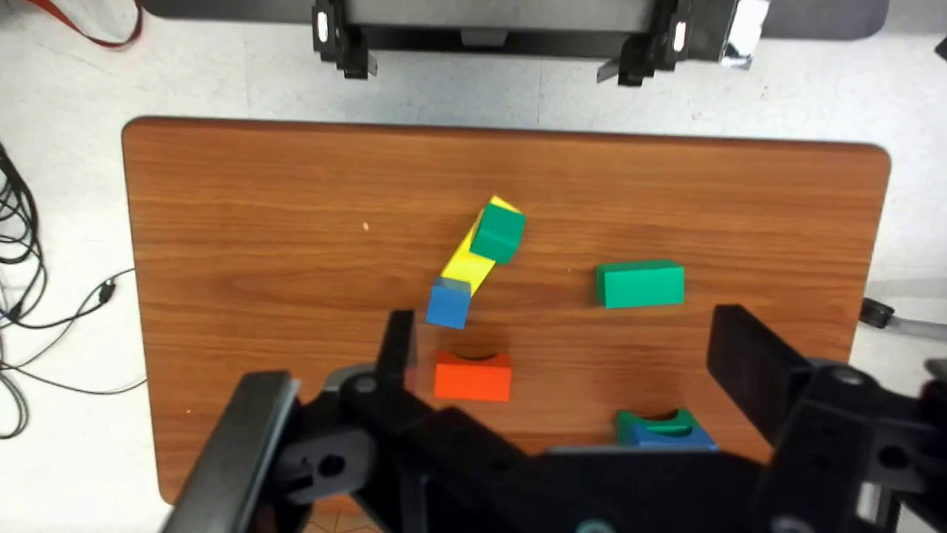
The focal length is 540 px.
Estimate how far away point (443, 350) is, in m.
0.448
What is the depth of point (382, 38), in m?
0.473
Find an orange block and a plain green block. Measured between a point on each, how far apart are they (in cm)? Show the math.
Orange block: at (468, 380), depth ≈ 42.4 cm
Plain green block: at (639, 283), depth ≈ 40.9 cm
Offset across the image ≈ 14.9 cm
Depth offset = 42.4 - 40.9 = 1.5 cm
Straight-line distance = sqrt(offset across the image^2 + depth offset^2) = sqrt(14.9^2 + 1.5^2) = 15.0 cm
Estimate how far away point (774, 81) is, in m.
1.151
